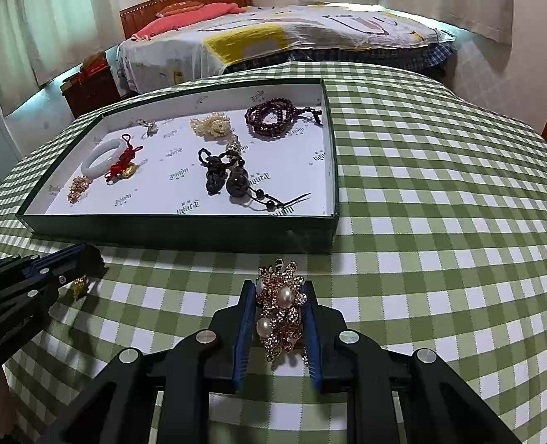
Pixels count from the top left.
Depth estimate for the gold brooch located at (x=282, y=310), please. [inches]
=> Roughly 4 in from the viewpoint.
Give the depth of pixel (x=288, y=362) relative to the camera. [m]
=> 0.11 m from the camera.
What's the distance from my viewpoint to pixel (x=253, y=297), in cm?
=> Looks like 11 cm.
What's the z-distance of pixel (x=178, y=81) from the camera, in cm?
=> About 67 cm.
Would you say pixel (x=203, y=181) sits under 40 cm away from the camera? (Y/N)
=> Y
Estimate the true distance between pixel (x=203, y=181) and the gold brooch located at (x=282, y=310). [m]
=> Approximately 0.14 m.
